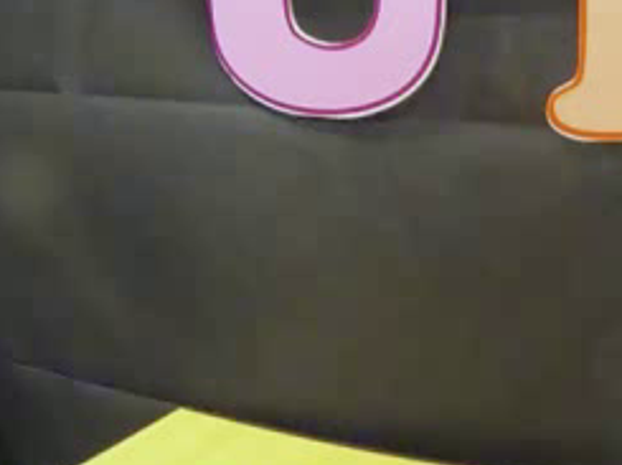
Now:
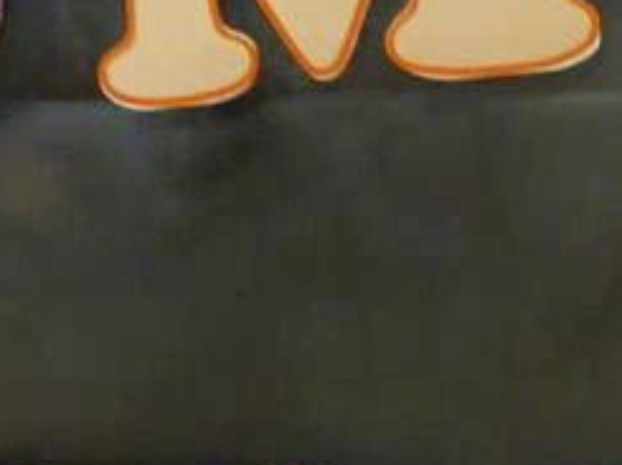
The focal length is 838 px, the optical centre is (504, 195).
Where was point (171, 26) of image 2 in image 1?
[616, 71]
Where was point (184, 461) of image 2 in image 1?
[556, 449]
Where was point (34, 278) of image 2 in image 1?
[453, 275]
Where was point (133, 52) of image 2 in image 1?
[579, 90]
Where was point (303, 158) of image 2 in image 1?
out of view
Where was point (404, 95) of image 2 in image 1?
out of view
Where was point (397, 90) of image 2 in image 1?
out of view
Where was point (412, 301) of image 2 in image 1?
out of view
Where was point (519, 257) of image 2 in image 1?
out of view
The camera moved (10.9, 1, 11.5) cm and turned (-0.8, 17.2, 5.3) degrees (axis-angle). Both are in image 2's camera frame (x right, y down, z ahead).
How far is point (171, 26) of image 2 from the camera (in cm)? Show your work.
Match in image 1: (616, 71)
Lens distortion: too large to triangulate
Estimated depth: about 54.2 cm
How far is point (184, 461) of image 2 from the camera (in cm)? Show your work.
Match in image 1: (556, 449)
Lens distortion: too large to triangulate
Estimated depth: about 59.9 cm
